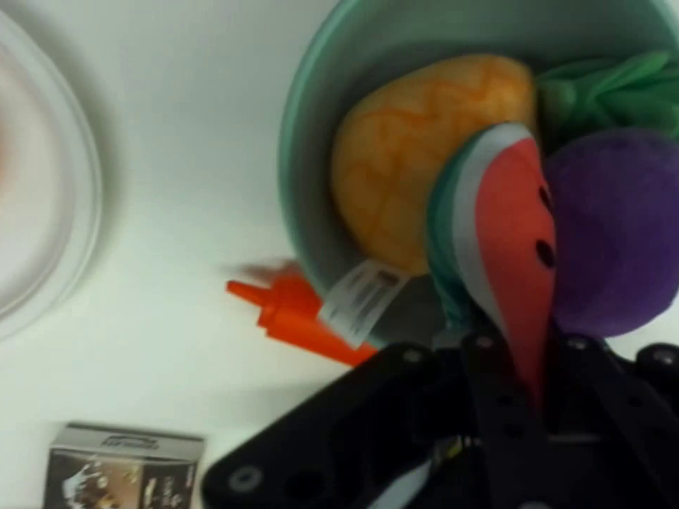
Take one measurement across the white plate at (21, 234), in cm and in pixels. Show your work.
Real size ≈ 14.1 cm
Opposite edges: (24, 32), (24, 326)
Apparent size = 326 - 32 = 294 px
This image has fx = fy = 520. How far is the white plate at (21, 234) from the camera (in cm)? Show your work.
Depth = focal length × real size / apparent size = 520 × 14.1 / 294 = 24.9 cm
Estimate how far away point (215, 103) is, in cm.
25.5
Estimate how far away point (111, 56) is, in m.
0.244
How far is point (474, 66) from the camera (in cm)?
19.1
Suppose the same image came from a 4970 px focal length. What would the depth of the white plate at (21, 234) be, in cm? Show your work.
Depth = focal length × real size / apparent size = 4970 × 14.1 / 294 = 238.4 cm
